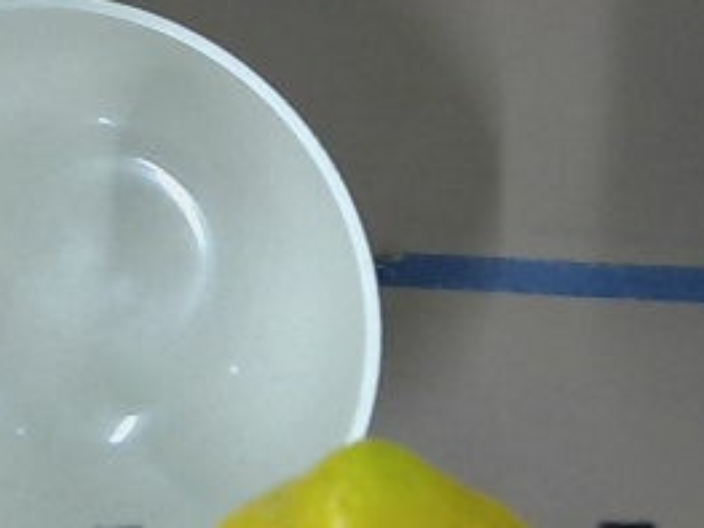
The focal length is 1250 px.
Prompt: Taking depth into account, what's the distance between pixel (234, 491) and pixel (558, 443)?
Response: 9.3 cm

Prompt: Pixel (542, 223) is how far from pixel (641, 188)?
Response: 2.8 cm

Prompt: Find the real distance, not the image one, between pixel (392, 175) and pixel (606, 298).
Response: 6.7 cm

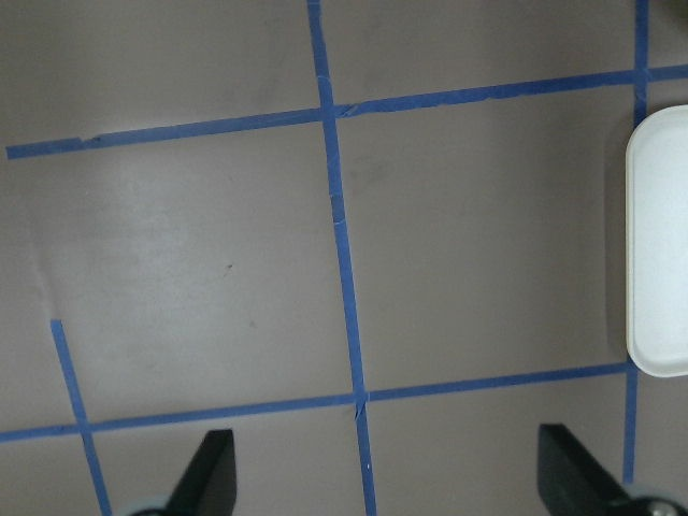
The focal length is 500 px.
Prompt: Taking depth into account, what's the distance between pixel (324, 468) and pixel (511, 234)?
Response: 26.5 cm

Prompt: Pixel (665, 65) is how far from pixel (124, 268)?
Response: 44.8 cm

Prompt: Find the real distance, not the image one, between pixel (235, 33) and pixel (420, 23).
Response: 13.4 cm

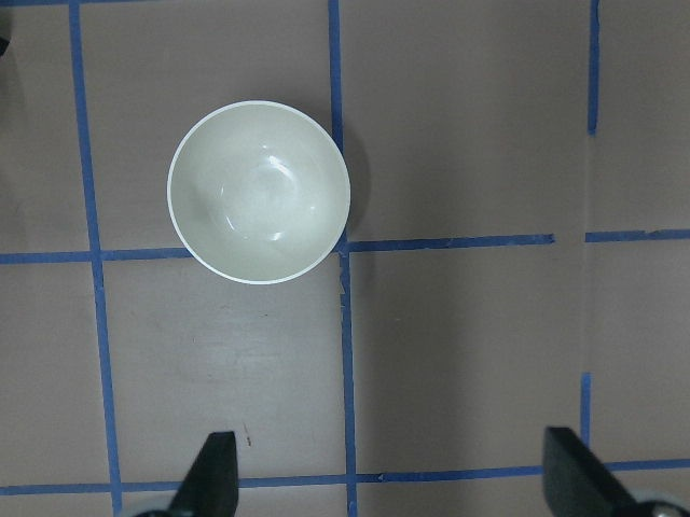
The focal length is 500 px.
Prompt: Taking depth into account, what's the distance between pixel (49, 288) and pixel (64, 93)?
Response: 18.8 cm

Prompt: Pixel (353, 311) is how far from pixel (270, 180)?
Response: 15.1 cm

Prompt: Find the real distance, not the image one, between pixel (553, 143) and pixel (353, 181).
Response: 19.5 cm

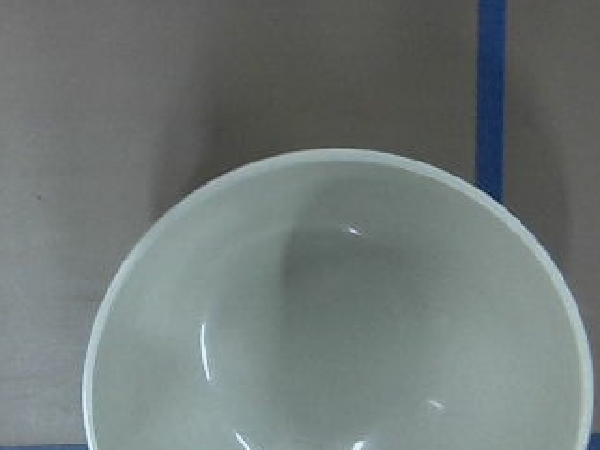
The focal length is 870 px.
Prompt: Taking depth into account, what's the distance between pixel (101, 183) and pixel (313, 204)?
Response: 7.7 cm

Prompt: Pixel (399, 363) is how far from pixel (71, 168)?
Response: 14.3 cm

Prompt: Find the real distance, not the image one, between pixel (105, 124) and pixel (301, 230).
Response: 8.1 cm

